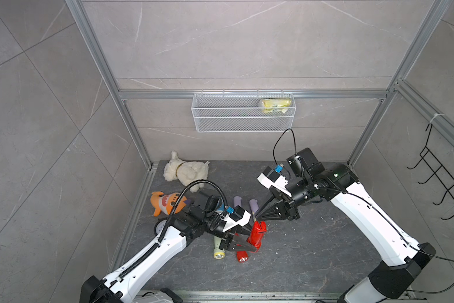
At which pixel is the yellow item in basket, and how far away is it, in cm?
(270, 105), 86.4 cm
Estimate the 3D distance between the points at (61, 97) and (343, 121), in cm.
114.8
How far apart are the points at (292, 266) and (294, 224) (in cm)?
19.1
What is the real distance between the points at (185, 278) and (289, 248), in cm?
44.6
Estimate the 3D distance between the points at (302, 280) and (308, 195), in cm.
45.3
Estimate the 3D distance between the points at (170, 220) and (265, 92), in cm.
68.0
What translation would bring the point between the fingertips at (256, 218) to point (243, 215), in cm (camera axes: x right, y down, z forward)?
-3.4, -1.1, -1.4
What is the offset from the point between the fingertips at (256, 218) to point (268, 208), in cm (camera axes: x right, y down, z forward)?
3.0, -3.0, -2.3
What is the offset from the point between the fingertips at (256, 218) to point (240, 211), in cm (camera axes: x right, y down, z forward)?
-4.2, -2.1, -1.2
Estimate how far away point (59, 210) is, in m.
0.66
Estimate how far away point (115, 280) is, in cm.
41.9
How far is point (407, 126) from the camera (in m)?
0.87
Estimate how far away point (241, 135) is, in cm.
111.8
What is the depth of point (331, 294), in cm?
80.2
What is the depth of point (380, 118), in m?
1.02
